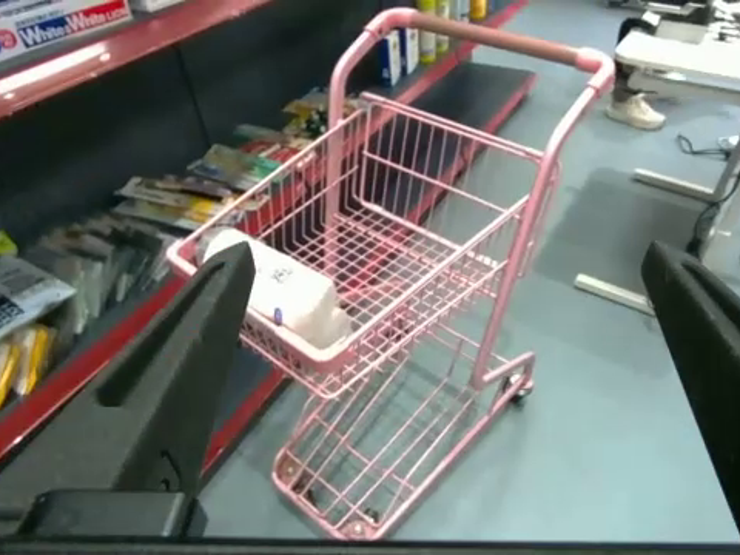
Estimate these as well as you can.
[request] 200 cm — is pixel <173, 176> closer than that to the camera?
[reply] yes
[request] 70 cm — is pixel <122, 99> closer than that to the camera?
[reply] no
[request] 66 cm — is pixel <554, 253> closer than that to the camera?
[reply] no
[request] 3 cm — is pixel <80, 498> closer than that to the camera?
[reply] no
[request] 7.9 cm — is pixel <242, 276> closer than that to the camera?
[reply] no
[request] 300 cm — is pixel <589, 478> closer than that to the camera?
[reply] yes
